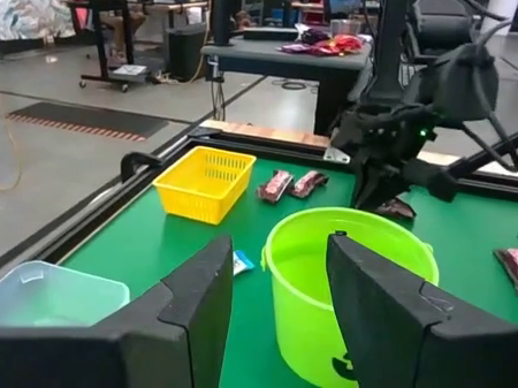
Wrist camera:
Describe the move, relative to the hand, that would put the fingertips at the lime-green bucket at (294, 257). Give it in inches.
right 1.5 inches, down 5.8 inches and forward 9.5 inches
